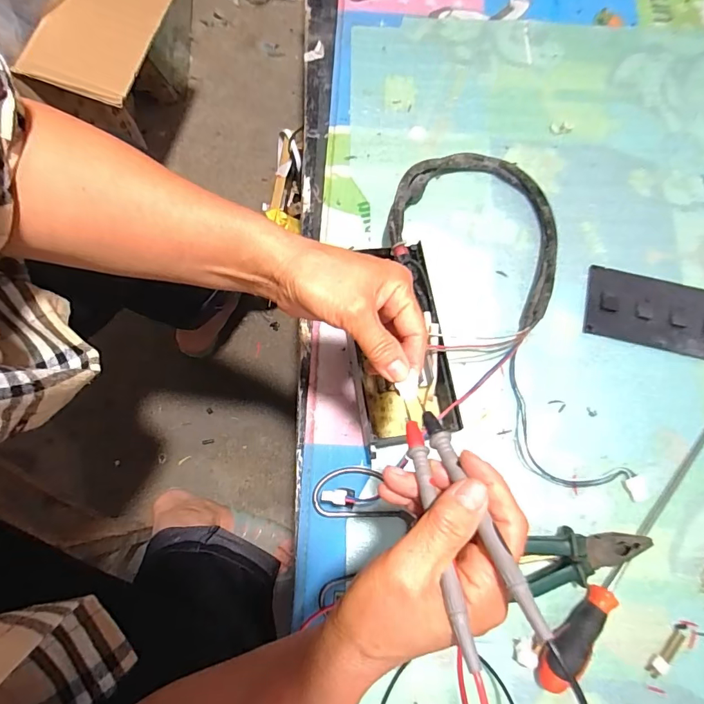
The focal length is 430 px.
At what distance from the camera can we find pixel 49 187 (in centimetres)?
28.2

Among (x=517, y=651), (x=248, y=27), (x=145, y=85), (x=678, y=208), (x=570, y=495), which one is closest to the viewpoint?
(x=517, y=651)

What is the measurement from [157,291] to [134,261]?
25.4cm

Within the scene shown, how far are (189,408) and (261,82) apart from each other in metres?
0.73

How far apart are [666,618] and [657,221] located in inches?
17.51

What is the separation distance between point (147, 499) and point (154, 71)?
788 mm

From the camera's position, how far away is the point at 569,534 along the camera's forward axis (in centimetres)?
39.8

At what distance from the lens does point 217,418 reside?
2.437 ft

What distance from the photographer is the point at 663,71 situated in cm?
60.7

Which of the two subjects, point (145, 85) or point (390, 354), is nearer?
point (390, 354)

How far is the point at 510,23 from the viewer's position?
635 millimetres

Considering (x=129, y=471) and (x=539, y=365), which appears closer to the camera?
(x=539, y=365)

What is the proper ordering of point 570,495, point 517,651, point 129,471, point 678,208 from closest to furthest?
point 517,651 < point 570,495 < point 678,208 < point 129,471

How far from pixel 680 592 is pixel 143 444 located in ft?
2.46

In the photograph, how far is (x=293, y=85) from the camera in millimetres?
997

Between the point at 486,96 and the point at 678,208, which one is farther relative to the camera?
the point at 486,96

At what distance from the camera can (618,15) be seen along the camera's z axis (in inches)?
25.19

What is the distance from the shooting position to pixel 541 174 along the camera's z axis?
555mm

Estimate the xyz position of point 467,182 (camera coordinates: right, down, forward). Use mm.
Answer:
(146, -211, 551)

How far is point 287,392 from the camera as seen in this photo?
0.76 metres

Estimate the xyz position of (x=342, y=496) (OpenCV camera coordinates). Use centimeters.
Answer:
(-0.8, 13.4, 39.2)

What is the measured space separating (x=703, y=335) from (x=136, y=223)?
0.57 meters

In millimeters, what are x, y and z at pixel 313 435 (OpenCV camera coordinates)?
(-40, 89, 450)
